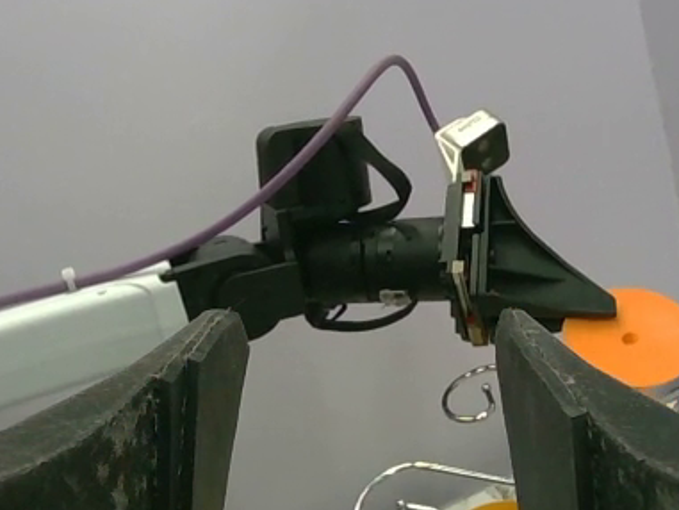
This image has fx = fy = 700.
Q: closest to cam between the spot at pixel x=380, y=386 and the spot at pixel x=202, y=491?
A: the spot at pixel x=202, y=491
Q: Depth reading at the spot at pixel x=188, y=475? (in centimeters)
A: around 11.0 cm
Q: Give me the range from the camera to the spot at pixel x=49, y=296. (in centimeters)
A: around 43.1 cm
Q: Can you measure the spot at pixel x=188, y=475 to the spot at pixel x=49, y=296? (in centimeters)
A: around 35.4 cm
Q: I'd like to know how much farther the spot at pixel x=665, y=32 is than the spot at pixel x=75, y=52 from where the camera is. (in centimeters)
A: around 13.2 cm
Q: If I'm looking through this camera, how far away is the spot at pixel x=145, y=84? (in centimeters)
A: around 68.8 cm
